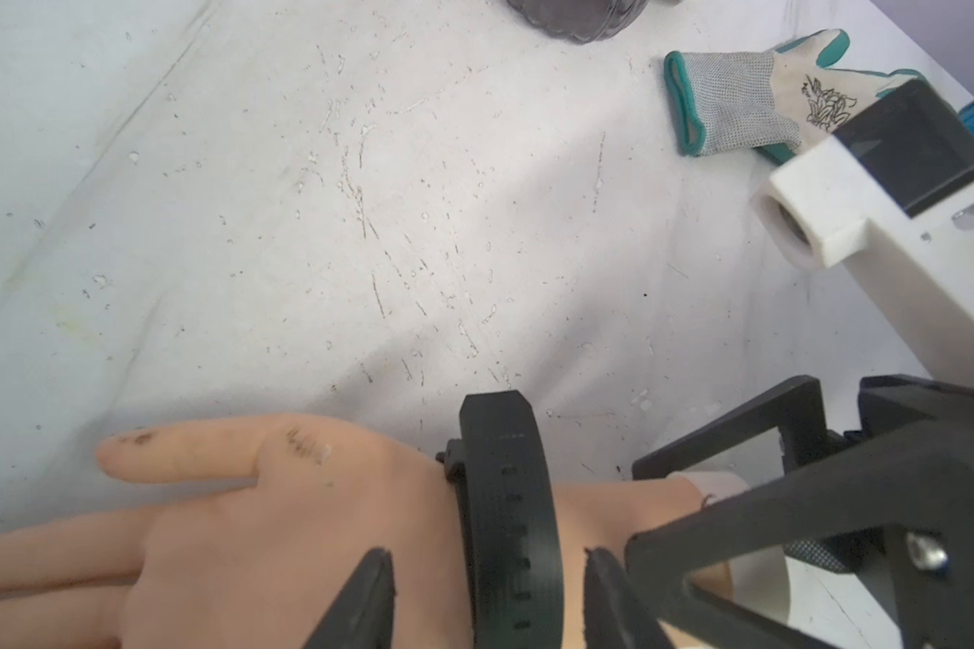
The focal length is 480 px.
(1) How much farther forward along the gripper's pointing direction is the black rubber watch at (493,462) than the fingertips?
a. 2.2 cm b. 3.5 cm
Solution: b.
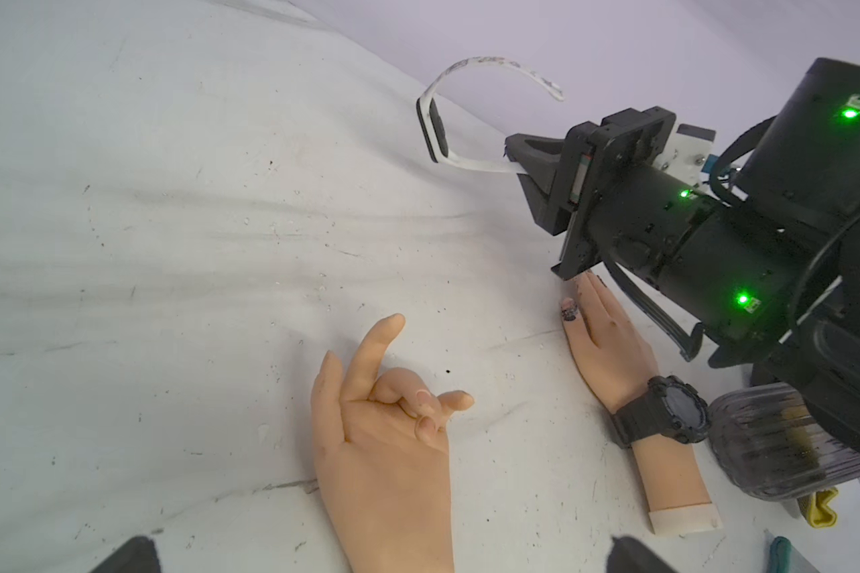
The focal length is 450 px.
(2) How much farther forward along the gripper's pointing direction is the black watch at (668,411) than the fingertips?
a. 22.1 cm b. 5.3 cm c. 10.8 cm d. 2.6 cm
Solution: a.
